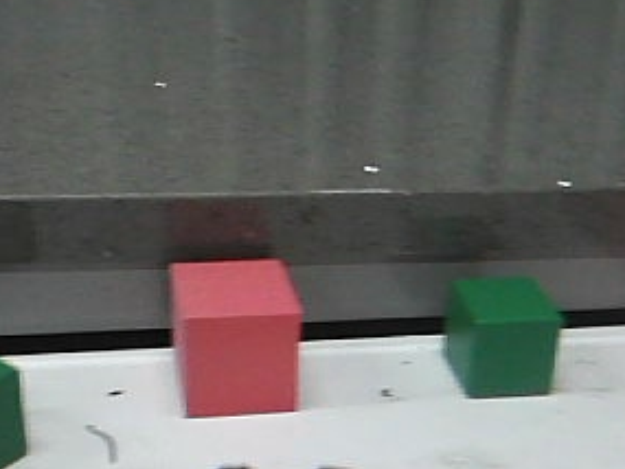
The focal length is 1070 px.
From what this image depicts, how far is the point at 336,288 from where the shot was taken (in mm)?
618

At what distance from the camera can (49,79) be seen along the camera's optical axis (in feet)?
2.429

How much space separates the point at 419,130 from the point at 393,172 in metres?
0.080

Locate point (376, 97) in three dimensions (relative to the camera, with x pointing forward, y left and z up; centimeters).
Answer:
(75.1, -4.4, 9.4)

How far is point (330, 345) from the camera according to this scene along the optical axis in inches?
24.55

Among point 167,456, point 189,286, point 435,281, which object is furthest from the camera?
point 435,281

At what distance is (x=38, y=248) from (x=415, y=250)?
20.9cm

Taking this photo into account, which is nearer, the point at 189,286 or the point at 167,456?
the point at 167,456

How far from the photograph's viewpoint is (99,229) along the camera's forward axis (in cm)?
57.4

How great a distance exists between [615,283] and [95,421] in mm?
318

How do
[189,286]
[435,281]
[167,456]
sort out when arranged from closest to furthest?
[167,456] → [189,286] → [435,281]

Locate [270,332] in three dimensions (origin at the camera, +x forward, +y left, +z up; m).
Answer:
(0.534, 0.021, -0.049)

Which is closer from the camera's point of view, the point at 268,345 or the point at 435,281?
the point at 268,345

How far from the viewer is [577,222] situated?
62.4 cm

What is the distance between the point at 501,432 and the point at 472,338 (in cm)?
5.1

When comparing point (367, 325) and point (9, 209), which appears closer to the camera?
point (9, 209)

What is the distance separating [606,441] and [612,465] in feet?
0.068

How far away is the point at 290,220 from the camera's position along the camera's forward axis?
59.2 centimetres

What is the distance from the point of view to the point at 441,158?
2.118 ft

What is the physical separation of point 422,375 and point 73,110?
277mm

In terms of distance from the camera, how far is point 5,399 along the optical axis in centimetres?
48.8

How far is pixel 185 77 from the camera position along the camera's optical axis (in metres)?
0.765

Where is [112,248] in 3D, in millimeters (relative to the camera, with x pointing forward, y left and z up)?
(581, 108, -8)
